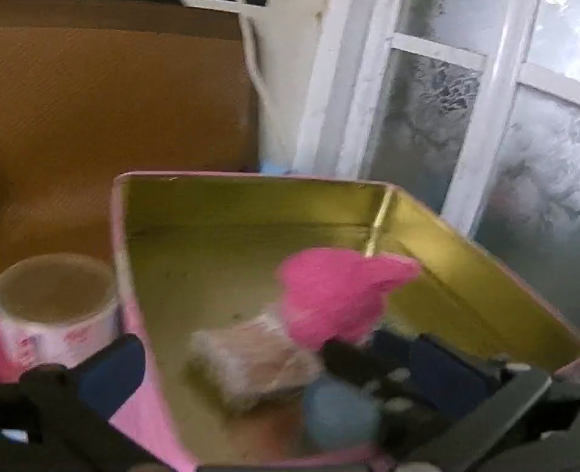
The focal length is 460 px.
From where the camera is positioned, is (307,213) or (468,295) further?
(307,213)

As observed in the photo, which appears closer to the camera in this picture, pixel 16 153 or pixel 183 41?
pixel 16 153

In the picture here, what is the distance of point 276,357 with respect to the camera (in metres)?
0.284

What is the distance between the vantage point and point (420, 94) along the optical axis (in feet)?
1.821

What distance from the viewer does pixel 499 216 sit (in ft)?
1.546

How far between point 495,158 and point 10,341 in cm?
47.7

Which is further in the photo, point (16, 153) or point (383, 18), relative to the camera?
point (383, 18)

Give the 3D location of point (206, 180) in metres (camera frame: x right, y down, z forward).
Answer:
(-0.076, -0.051, 0.411)

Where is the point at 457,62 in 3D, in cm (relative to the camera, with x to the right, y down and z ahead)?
(20.5, -21.2, 50.1)

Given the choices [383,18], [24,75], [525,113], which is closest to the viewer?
[24,75]

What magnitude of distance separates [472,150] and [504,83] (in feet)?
0.274

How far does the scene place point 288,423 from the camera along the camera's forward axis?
10.20 inches

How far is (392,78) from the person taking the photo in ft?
1.920

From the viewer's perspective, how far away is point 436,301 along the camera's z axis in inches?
16.69

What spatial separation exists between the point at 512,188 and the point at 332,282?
1.034ft

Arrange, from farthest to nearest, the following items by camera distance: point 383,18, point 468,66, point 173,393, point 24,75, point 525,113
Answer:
1. point 383,18
2. point 468,66
3. point 525,113
4. point 24,75
5. point 173,393

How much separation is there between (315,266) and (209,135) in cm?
31.4

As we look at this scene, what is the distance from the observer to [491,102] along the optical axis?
436 mm

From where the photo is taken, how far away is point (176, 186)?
40.2 centimetres

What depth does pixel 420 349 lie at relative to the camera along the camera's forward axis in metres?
0.134

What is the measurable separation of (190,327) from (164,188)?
0.139 meters

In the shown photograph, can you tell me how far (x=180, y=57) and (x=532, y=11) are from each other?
0.380 metres

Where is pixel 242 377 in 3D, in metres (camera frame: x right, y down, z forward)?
(-0.028, 0.084, 0.262)
